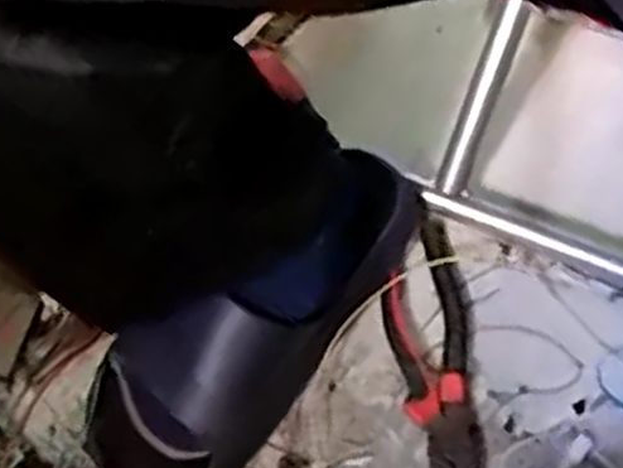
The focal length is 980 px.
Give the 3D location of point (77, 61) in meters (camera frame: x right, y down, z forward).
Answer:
(-0.072, -0.053, 0.296)

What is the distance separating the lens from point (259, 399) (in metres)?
0.598

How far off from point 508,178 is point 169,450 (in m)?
0.317

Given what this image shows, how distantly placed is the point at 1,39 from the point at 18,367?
0.420 metres

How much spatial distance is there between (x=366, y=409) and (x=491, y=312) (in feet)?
0.366

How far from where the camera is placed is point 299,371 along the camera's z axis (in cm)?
62.2

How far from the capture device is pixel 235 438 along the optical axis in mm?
600

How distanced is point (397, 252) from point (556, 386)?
13.6 cm

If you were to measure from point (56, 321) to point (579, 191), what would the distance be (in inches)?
15.14

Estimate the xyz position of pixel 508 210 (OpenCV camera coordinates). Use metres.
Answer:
(0.141, -0.017, 0.710)

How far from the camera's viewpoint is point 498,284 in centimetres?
68.6

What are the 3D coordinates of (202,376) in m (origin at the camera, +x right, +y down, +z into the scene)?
(-0.065, 0.085, 0.583)

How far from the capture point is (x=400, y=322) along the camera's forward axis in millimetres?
670

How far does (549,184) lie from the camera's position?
0.721 m

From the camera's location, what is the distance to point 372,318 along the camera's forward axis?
0.671 m

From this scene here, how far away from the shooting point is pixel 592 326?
0.674 metres

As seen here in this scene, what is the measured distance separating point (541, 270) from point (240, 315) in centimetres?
23.1

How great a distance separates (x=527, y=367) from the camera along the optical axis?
0.661m
